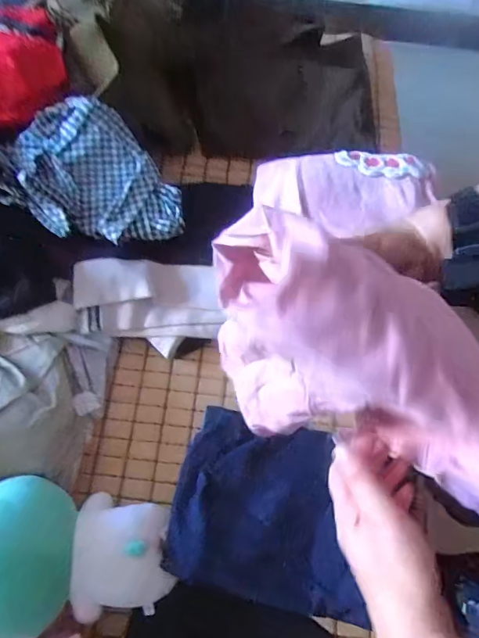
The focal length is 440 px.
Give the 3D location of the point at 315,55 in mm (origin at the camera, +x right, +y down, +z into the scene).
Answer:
(136, -470, 786)

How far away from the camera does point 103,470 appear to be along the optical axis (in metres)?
0.557

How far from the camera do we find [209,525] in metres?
0.506

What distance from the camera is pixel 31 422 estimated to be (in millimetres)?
496

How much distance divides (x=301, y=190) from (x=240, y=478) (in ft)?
1.286

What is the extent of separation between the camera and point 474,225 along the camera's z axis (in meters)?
0.334

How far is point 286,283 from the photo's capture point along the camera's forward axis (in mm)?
206

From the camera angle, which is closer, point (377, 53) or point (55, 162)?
point (55, 162)

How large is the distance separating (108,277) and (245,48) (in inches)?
19.30

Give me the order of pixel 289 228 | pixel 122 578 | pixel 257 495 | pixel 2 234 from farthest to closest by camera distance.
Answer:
pixel 2 234 → pixel 257 495 → pixel 122 578 → pixel 289 228

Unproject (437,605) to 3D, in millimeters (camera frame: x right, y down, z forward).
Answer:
(111, 160, 246)

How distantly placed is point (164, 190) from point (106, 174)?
3.31 inches

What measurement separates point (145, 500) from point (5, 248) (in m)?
0.377

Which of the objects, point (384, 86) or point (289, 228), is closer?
point (289, 228)

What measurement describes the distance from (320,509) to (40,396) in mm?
356

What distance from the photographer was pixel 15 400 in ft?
1.643

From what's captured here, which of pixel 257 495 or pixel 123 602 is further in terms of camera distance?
pixel 257 495

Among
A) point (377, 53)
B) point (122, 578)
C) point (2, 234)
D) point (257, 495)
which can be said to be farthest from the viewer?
point (377, 53)

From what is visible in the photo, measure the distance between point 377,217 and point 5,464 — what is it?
0.555 m

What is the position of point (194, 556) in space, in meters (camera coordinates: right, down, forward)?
(-0.050, 0.262, 0.486)

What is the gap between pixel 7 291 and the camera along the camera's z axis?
58.7cm

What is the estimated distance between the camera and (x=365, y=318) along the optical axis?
0.695 ft

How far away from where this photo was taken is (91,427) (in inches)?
22.52
